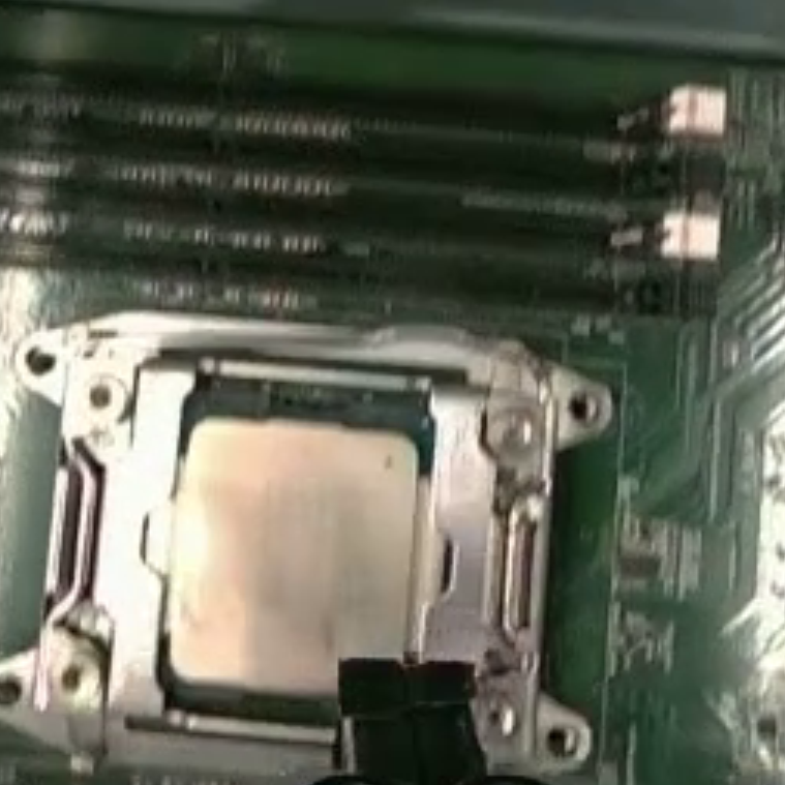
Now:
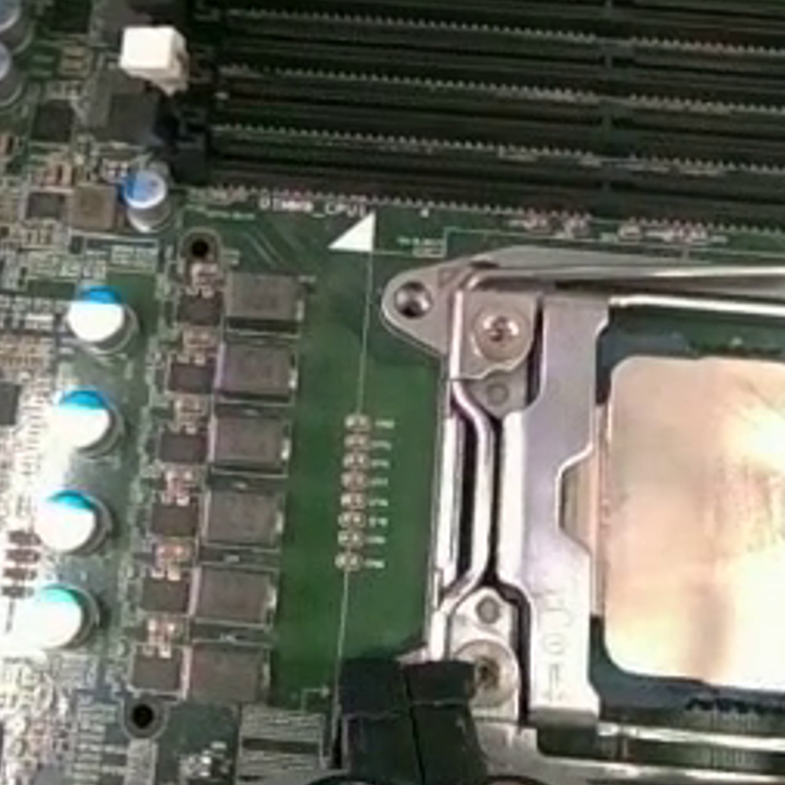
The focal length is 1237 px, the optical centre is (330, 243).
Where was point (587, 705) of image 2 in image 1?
[155, 700]
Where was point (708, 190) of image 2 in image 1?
[303, 263]
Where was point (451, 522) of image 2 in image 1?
[59, 551]
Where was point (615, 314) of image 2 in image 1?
[202, 380]
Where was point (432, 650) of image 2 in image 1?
[42, 652]
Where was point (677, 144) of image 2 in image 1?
[277, 220]
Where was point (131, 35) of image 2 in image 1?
out of view
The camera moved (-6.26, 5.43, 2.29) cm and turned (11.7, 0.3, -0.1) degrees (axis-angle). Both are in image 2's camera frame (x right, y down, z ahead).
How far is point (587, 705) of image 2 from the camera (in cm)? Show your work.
In image 1: (155, 700)
Lens distortion: small
With the camera's turn undone = (155, 700) rotated by (-11.7, -0.3, 0.1) degrees = (128, 1015)
Disparity in x = 128 − 587 = -459 px
Pixels from centre = 128 − 330 = -202 px
Depth = (focal length × move right − pixels from centre × move ahead) / disparity = (1237 × (-6.26) − (-202) × 2.29) / (-459) = (-7743.62 − (-462.58)) / (-459) = -7281.04 / (-459) = 15.9 cm
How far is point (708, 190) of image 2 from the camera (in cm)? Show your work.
In image 1: (303, 263)
Lens distortion: small
With the camera's turn undone = (303, 263) rotated by (-11.7, -0.3, 0.1) degrees = (295, 520)
Disparity in x = 295 − 708 = -413 px
Pixels from centre = 295 − 330 = -35 px
Depth = (focal length × move right − pixels from centre × move ahead) / disparity = (1237 × (-6.26) − (-35) × 2.29) / (-413) = (-7743.62 − (-80.15)) / (-413) = -7663.47 / (-413) = 18.6 cm
